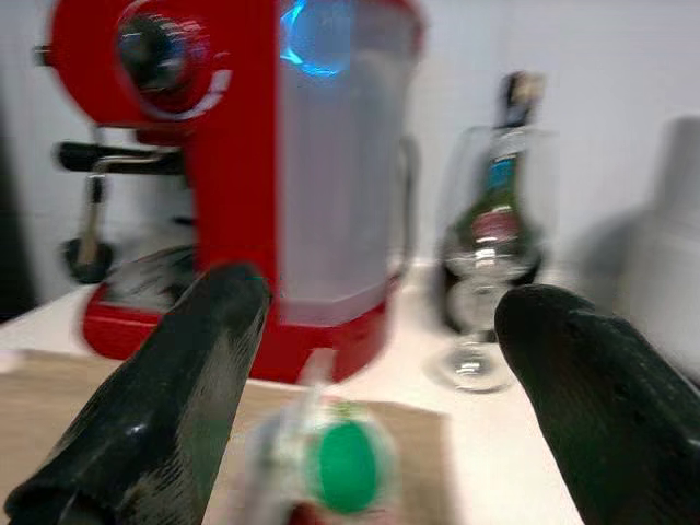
- What's the z-distance of the spot at pixel column 406, row 321 from the camera, in centimetres?
- About 41.9 cm.
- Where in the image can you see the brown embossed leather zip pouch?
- No brown embossed leather zip pouch in view.
- Out of the spot at pixel column 141, row 260 and the dark bottle, which one is the farther away?
- The spot at pixel column 141, row 260.
